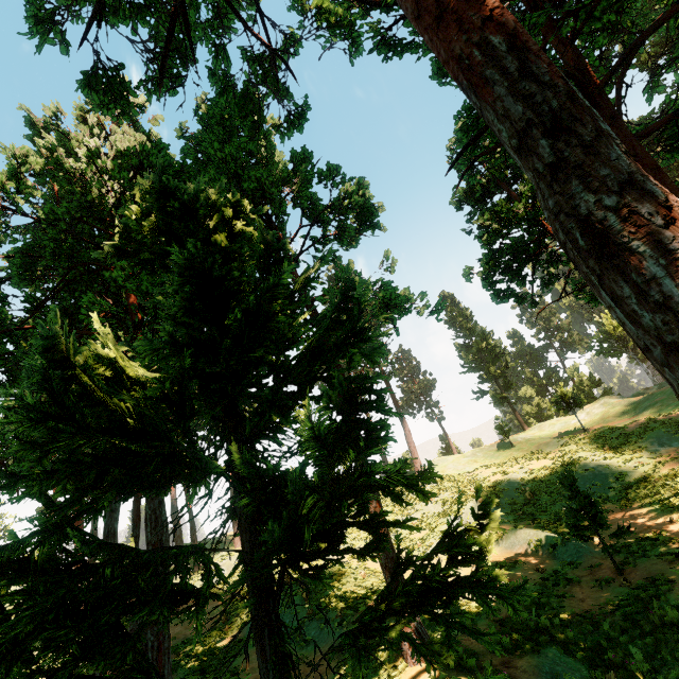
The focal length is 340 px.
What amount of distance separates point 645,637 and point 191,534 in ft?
126

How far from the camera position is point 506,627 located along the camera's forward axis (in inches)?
418

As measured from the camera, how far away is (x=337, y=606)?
14.2 meters

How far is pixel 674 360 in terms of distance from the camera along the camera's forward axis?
249 centimetres

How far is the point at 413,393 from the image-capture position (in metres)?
62.9

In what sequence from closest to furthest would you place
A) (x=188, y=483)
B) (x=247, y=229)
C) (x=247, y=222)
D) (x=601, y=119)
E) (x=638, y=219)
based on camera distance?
(x=638, y=219) < (x=601, y=119) < (x=188, y=483) < (x=247, y=229) < (x=247, y=222)

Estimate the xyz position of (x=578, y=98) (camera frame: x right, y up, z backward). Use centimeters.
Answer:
(209, 211, -297)

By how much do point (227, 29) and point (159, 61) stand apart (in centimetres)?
809

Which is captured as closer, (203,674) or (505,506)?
(203,674)

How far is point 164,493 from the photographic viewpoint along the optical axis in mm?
3525

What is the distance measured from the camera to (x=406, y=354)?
62719 mm

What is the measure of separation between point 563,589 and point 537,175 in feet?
50.6

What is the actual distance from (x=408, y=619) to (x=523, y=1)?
502 inches

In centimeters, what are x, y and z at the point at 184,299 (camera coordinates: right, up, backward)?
(-158, 41, -346)

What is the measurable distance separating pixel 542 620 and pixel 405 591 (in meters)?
9.19

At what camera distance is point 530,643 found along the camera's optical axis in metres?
9.34

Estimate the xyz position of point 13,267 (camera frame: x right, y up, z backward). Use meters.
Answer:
(-13.09, 2.87, -13.62)

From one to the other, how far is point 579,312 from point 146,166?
83.3 metres

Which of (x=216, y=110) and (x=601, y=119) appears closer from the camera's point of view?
(x=601, y=119)

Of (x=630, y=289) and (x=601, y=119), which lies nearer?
(x=630, y=289)

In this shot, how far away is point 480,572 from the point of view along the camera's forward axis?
15.1 ft

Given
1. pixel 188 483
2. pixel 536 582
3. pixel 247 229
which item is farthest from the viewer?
pixel 536 582

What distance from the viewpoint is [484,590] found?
430 centimetres
